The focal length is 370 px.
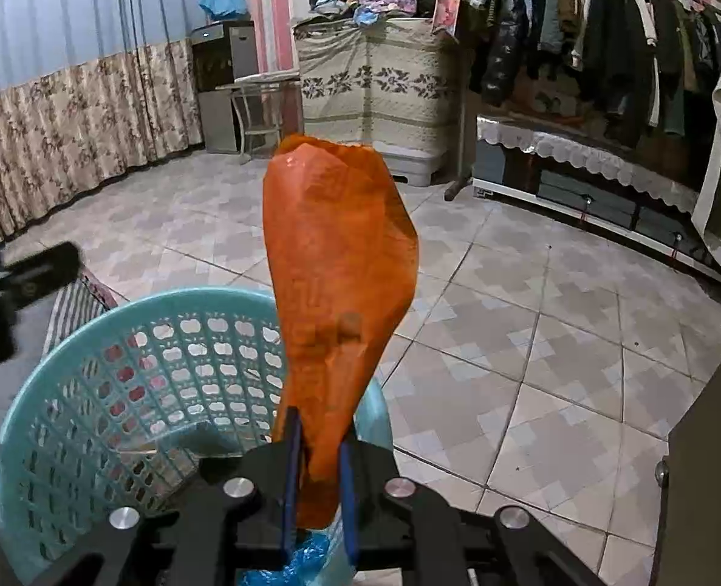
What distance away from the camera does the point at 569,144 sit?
140.7 centimetres

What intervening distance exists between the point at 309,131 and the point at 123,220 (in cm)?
111.6

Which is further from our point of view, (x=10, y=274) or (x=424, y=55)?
(x=424, y=55)

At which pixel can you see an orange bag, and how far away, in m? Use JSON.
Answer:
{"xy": [339, 283], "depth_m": 0.110}

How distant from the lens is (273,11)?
203.5 centimetres

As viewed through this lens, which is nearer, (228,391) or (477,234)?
(228,391)

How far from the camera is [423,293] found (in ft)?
3.677

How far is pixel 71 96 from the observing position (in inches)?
64.46

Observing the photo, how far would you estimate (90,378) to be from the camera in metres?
0.227

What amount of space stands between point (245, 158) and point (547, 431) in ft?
7.640

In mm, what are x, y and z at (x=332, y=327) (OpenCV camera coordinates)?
(-8, 10, 107)

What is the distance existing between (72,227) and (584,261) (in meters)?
2.546

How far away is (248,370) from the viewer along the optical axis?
0.296m

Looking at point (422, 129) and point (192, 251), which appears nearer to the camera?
point (192, 251)

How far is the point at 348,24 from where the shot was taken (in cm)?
148.1

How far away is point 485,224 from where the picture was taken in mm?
1520

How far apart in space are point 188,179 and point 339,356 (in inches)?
92.17

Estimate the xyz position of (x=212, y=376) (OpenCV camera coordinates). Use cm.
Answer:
(-12.7, 7.2, 30.1)
